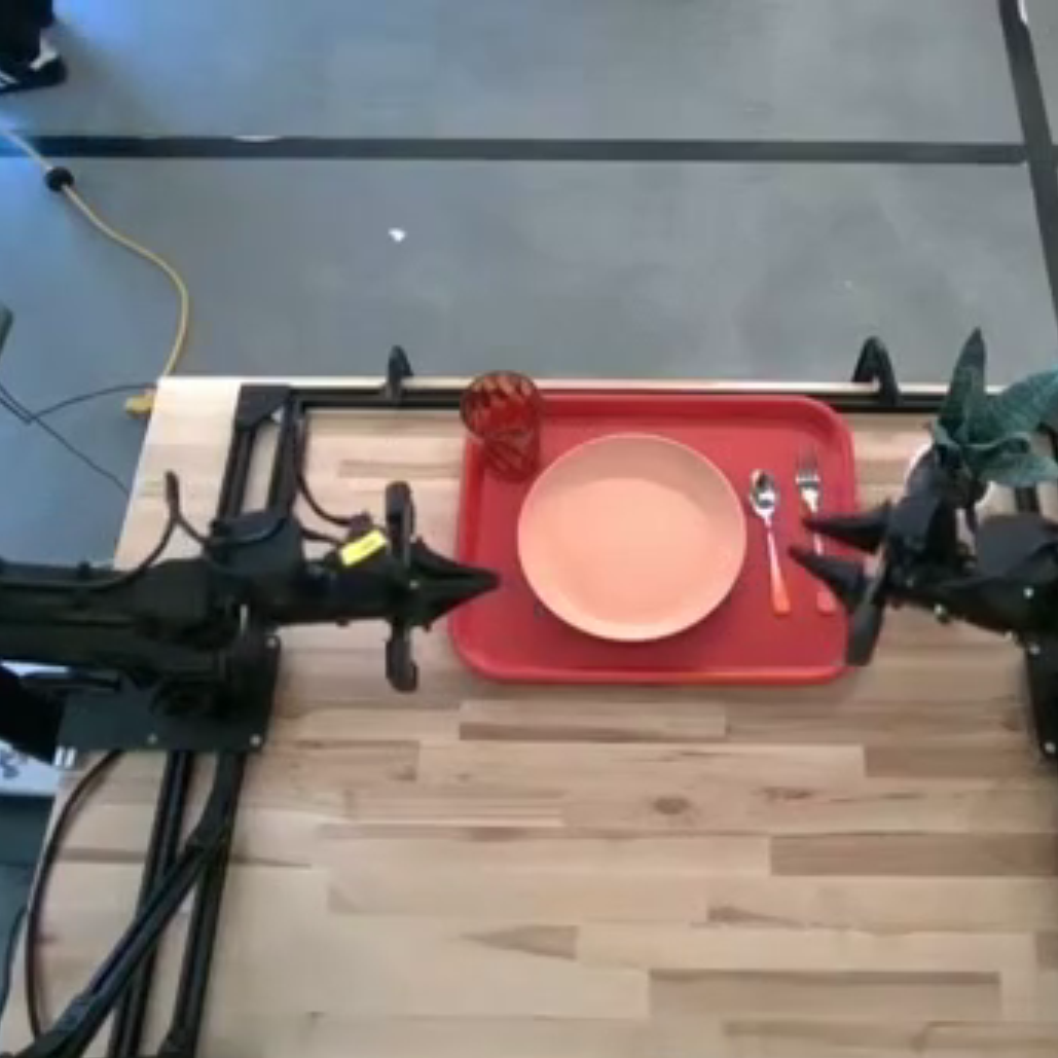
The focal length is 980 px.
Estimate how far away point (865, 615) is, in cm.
77.7
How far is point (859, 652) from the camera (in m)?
0.786
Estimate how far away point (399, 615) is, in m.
0.828
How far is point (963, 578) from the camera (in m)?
0.788
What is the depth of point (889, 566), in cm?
83.0
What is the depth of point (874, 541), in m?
0.856
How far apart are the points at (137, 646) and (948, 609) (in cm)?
70.9
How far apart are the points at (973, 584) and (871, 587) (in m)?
0.080
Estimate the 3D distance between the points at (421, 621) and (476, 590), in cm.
5.4
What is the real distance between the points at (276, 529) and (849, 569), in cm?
46.1
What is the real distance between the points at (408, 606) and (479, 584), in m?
0.064
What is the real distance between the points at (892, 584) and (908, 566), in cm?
6.4
